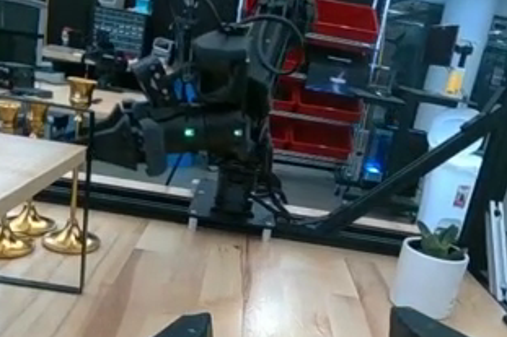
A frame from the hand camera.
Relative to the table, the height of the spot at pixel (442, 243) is 8 centimeters.
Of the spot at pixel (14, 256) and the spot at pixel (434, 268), the spot at pixel (14, 256) is lower.
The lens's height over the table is 26 centimeters.
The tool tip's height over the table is 21 centimeters.
